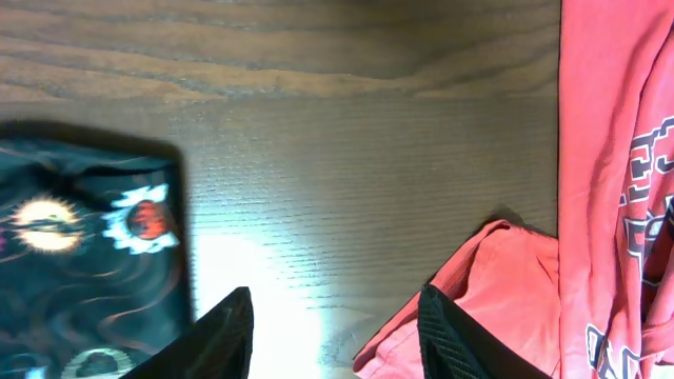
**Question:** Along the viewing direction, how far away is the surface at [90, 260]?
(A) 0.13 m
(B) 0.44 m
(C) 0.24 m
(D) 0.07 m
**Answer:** C

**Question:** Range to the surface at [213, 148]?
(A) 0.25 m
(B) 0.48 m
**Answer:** A

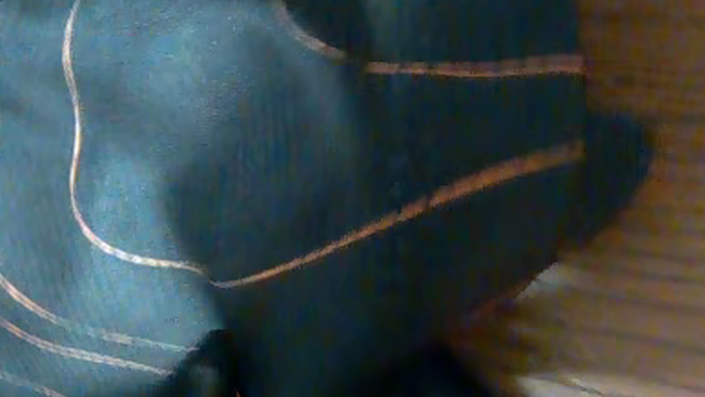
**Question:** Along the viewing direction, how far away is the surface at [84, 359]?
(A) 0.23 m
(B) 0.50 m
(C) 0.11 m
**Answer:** C

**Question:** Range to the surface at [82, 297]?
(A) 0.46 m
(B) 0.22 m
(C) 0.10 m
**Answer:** C

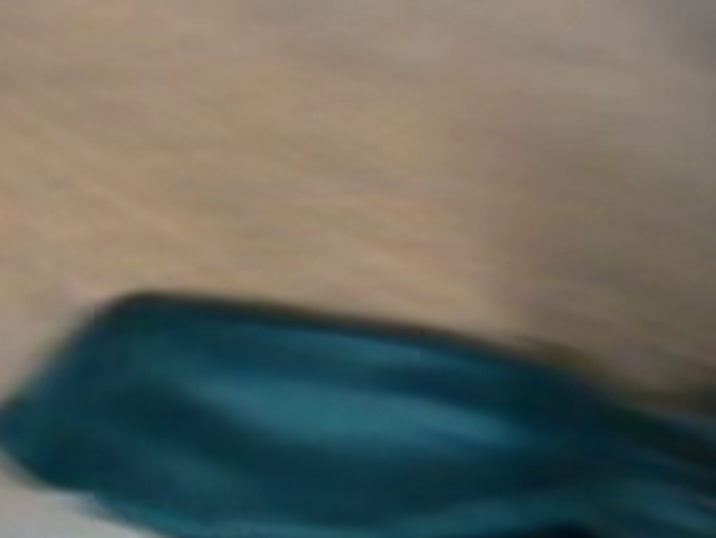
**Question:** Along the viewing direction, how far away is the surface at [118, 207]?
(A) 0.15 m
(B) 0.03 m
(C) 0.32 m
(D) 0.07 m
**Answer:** C

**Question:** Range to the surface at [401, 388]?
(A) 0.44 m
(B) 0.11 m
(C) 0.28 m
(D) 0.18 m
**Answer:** C

